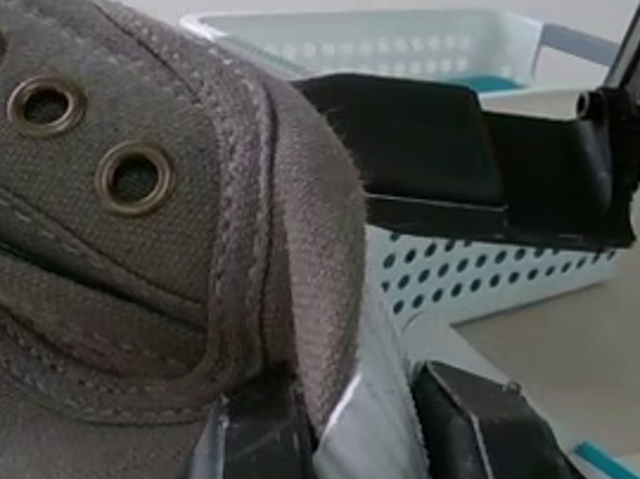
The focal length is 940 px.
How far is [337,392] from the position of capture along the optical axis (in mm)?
75

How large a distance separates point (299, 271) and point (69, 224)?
2.7 cm

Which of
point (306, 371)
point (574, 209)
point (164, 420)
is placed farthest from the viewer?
point (574, 209)

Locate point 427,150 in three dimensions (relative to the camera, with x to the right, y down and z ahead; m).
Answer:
(0.016, -0.013, 0.142)

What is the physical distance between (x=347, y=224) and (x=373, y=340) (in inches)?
0.48

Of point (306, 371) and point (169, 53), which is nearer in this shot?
point (306, 371)

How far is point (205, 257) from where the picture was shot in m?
0.091

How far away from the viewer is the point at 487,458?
0.073 meters

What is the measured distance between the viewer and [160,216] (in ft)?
0.304

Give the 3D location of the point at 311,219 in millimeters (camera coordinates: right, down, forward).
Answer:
(-1, -2, 85)

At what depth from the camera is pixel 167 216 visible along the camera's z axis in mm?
92

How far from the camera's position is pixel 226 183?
9.1 centimetres

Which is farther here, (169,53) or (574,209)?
(574,209)

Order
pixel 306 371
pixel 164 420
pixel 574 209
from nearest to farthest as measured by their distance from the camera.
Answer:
pixel 306 371, pixel 164 420, pixel 574 209

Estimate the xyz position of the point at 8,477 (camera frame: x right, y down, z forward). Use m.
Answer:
(-0.035, 0.027, 0.101)

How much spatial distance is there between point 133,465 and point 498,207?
0.222 feet

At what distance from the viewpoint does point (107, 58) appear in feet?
0.330

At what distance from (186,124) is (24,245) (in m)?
0.022

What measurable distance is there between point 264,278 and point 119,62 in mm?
29

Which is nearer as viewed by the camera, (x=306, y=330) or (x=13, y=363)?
(x=306, y=330)

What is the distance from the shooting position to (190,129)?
9.4 centimetres

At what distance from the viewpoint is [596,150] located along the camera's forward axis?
14.9cm

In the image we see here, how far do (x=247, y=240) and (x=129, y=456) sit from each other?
0.030 m
